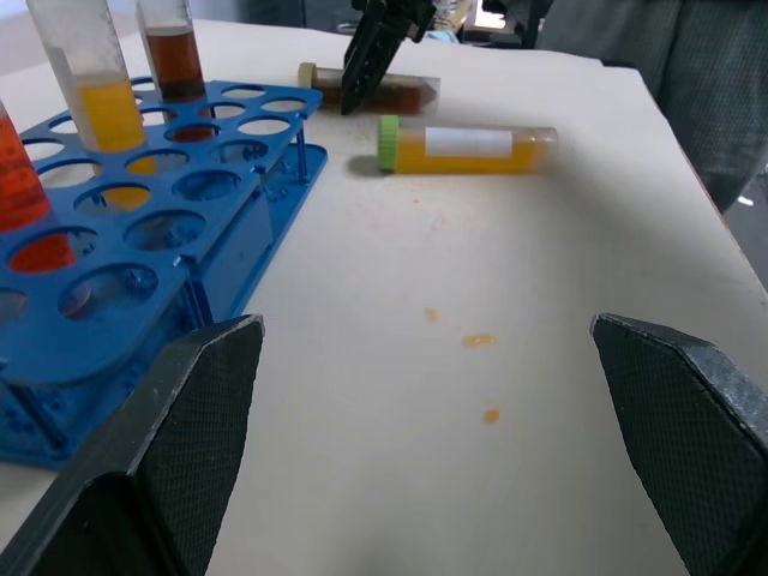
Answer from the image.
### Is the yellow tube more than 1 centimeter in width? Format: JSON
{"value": true}

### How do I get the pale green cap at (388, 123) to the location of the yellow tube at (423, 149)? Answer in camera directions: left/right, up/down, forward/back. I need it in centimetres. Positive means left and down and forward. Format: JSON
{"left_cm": -2.3, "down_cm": 1.6, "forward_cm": 0.5}

